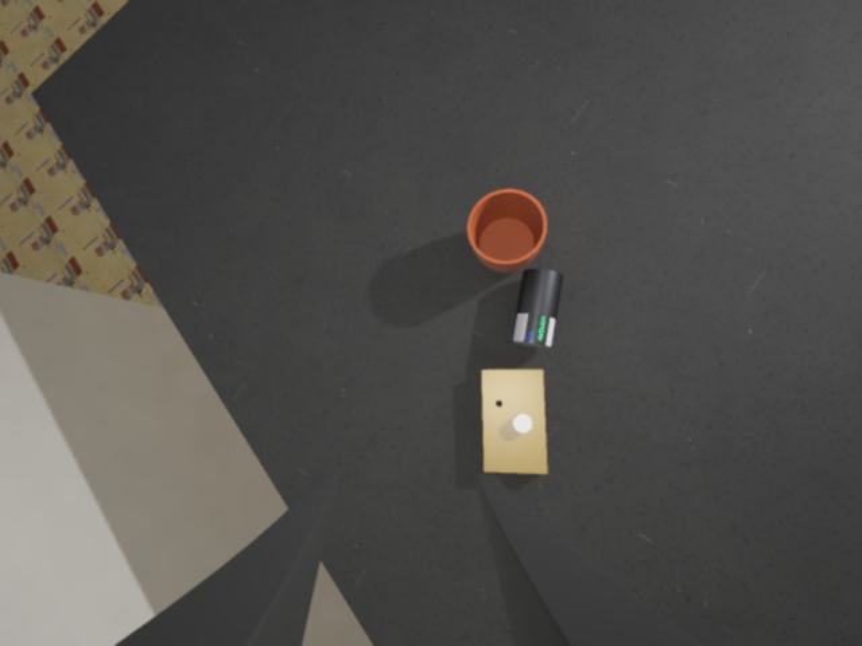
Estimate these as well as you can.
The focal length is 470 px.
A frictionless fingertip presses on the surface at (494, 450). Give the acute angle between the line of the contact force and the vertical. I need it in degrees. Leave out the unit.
0

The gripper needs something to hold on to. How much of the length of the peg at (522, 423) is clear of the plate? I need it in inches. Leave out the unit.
0.3

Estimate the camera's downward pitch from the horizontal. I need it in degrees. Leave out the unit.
79

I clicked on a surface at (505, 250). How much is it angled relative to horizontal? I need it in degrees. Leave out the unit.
0

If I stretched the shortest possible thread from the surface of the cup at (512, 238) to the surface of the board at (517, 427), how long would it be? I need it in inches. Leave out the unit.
3.2

